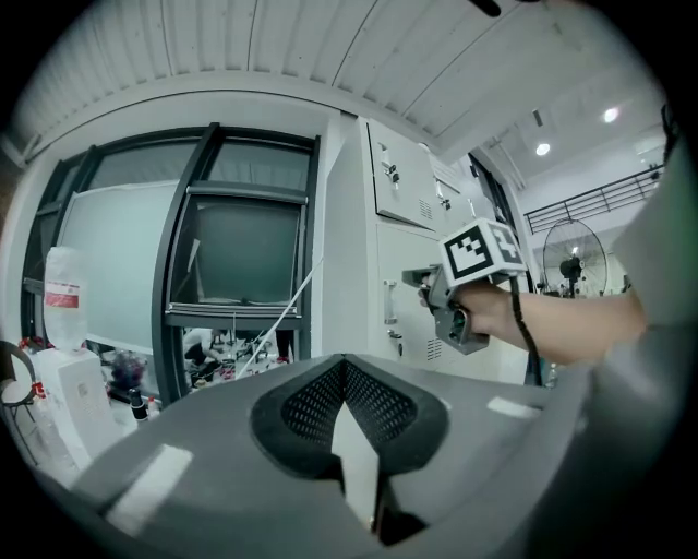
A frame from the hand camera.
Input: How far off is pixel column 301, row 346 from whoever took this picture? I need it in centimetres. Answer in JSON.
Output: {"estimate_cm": 100.1}
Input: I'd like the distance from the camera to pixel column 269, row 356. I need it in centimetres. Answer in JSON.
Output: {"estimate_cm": 103.1}
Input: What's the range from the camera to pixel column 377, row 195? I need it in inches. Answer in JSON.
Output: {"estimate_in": 16.4}
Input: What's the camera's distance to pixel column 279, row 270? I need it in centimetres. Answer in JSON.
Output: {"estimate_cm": 109.9}
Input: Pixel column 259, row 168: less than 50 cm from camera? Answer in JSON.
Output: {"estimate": false}
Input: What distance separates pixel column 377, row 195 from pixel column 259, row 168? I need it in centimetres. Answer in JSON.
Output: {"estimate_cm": 125.0}
